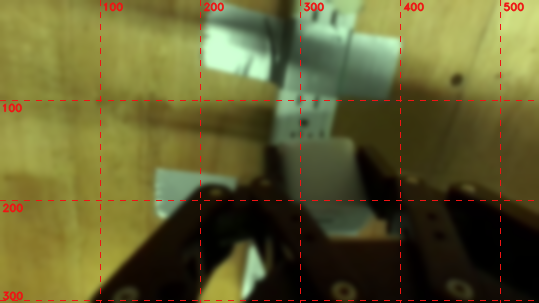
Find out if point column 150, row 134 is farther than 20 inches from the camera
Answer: no
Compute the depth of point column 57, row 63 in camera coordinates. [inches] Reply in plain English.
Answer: It's 9.5 inches away.
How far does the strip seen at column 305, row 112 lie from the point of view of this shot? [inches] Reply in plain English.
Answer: The depth is 9.1 inches.
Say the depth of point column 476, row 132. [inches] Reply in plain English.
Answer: Maybe 10.7 inches.
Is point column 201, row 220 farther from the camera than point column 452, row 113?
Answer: no
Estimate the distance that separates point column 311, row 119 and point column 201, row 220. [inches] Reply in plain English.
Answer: Just about 5.9 inches.
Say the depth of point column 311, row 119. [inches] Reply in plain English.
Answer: Close to 9.1 inches.
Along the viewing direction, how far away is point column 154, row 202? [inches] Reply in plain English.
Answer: The camera is 11.1 inches from point column 154, row 202.
